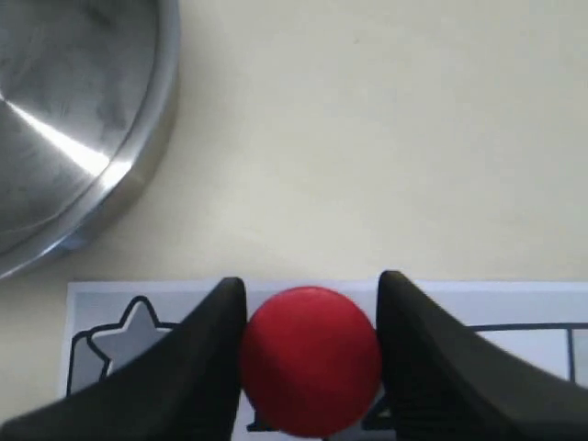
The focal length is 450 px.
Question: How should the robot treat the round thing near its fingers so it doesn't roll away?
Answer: Grip it gently around the middle.

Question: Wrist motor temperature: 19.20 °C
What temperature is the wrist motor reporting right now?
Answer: The wrist motor is reporting 19.20 °C.

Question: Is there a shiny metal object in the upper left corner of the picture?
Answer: Yes, a shiny, round-edged metal object is in the upper left corner.

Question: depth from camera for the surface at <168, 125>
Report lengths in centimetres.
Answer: 18.7 centimetres

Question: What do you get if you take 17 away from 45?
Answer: 28

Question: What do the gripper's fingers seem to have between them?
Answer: A red ball.

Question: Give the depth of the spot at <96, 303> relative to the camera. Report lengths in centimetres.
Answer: 18.4 centimetres

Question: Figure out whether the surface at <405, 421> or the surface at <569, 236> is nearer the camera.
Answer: the surface at <405, 421>

